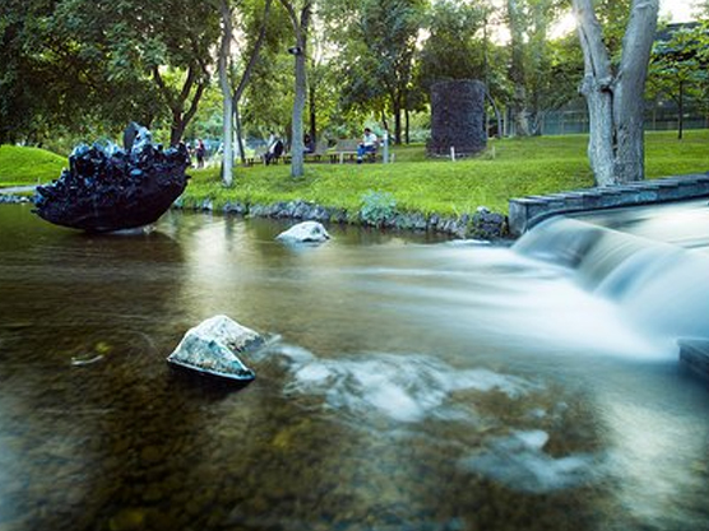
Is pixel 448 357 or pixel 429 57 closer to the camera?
pixel 448 357

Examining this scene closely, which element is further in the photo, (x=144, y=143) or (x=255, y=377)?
(x=144, y=143)

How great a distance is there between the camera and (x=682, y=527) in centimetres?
320

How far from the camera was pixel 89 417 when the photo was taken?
431 cm

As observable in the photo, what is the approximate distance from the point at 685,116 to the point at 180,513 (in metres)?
49.0

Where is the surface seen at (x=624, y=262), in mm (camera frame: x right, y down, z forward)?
(3353, -32, 8160)

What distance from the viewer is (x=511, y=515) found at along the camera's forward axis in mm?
3255

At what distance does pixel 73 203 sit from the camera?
14892 millimetres

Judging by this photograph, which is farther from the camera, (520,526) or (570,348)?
(570,348)

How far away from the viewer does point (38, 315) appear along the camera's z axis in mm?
7266

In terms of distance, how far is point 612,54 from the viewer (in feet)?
99.3

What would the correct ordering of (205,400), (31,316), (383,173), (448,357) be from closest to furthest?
(205,400), (448,357), (31,316), (383,173)

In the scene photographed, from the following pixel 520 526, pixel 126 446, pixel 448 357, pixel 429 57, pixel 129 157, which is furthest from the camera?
pixel 429 57

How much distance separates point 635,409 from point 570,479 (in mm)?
1370

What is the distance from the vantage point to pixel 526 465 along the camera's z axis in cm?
376

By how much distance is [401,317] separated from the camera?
740cm

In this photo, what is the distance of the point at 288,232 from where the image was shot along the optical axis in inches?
573

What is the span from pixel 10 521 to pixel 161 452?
0.93 metres

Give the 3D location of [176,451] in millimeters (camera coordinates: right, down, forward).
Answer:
(-1096, 1147, 3863)

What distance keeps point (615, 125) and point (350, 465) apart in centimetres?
1305

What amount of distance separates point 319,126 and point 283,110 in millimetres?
6765

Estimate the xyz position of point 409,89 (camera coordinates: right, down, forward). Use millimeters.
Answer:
(3169, -10142, 36947)

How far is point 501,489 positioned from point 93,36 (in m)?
25.0
